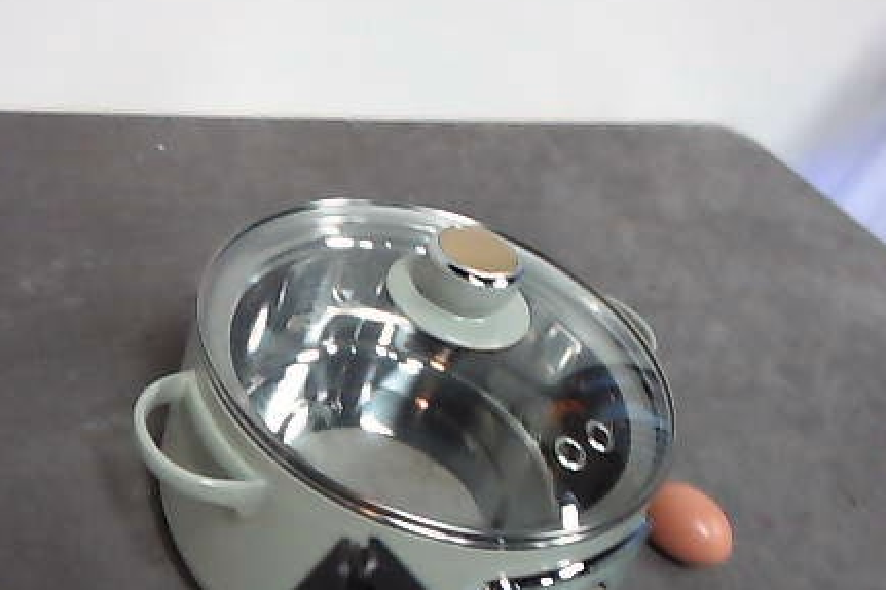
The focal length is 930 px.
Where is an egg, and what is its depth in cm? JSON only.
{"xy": [693, 529], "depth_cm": 55.9}
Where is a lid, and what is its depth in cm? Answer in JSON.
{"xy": [414, 371], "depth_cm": 55.0}
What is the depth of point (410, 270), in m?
0.43
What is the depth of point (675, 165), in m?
1.01
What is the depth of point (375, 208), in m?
0.52
